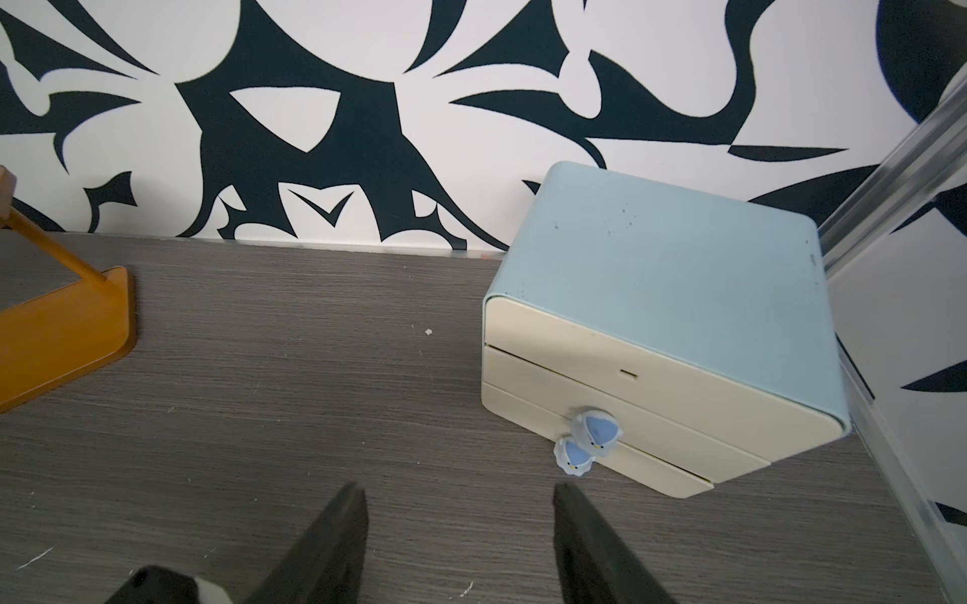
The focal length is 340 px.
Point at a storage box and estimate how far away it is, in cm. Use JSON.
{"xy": [656, 303], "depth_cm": 18.1}
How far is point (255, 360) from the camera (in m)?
0.350
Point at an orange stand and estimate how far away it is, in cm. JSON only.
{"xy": [65, 332], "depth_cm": 36.0}
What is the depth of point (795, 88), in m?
0.286
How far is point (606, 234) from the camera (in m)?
0.212
